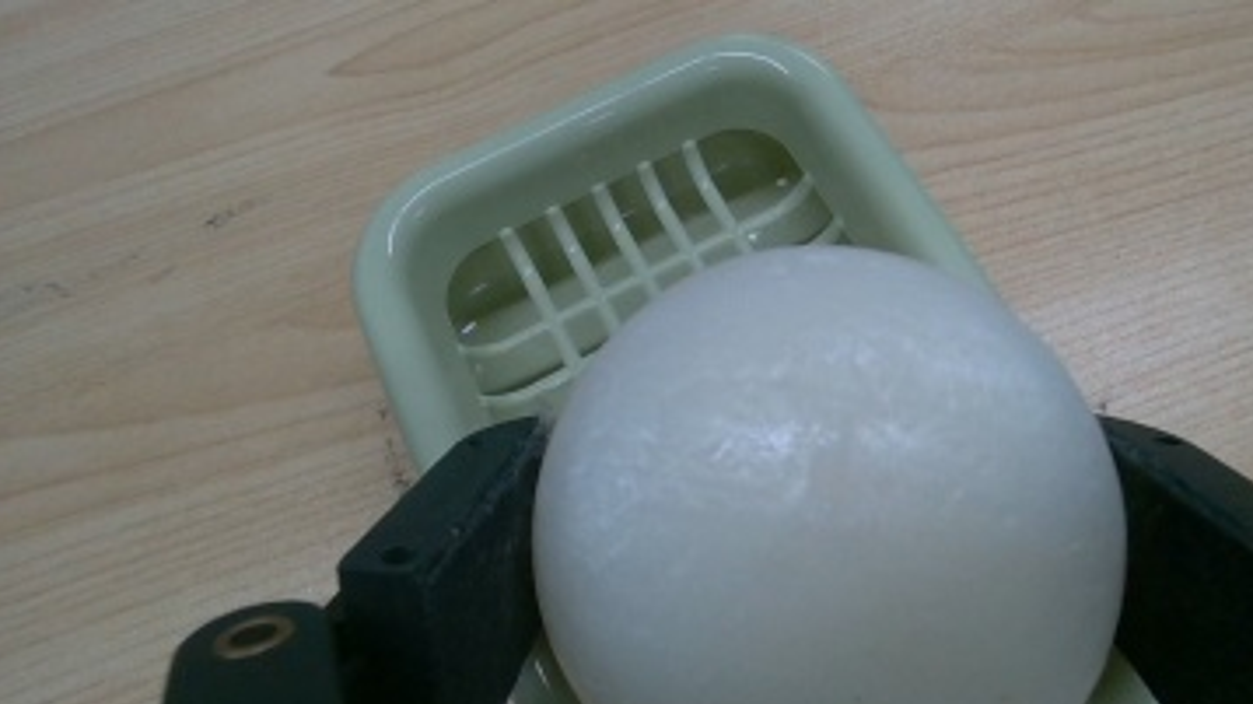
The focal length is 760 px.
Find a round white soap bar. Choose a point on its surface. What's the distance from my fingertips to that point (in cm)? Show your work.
Where the fingertips would meet: at (800, 471), depth ≈ 11.4 cm
Round white soap bar: at (831, 534), depth ≈ 6.7 cm
Forward = object depth - fingertip depth = 6.7 - 11.4 = -4.7 cm
Right of the fingertips ≈ -0.1 cm
Down from the fingertips ≈ 0.3 cm
Distance = sqrt(forward^2 + right^2 + down^2) = sqrt((-4.7)^2 + (-0.1)^2 + 0.3^2) = 4.7 cm
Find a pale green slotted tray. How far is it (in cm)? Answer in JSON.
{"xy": [722, 159], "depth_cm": 13.4}
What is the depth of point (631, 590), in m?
0.070
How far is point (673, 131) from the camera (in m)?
0.127
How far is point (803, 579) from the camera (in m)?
0.067
